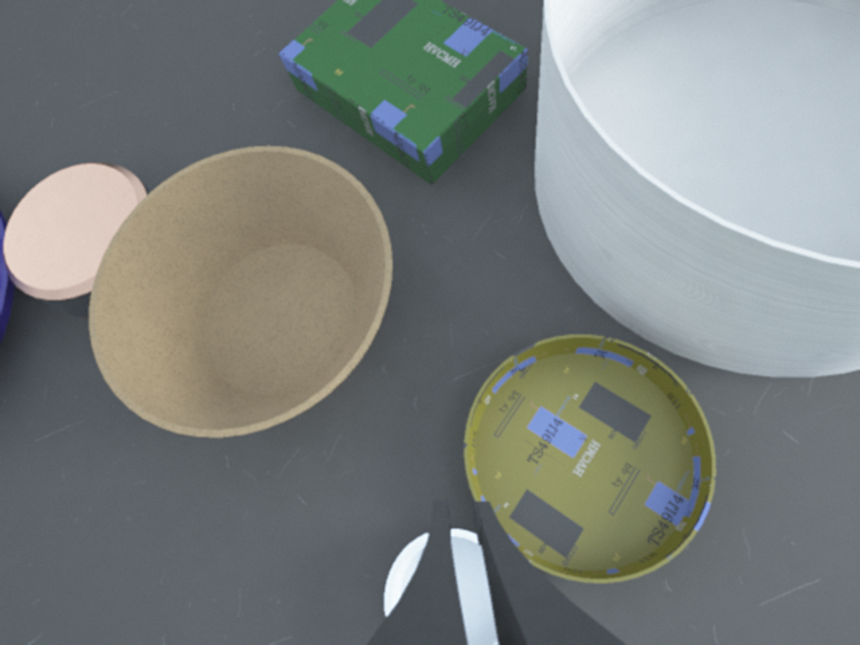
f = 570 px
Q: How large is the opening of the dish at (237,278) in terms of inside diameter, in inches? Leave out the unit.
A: 5
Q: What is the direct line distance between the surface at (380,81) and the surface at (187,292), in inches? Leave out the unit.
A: 6
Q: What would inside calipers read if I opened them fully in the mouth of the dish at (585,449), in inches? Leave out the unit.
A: 4
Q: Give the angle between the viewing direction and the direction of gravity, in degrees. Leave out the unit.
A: 22
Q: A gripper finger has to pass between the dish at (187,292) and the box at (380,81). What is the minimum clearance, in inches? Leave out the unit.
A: 2
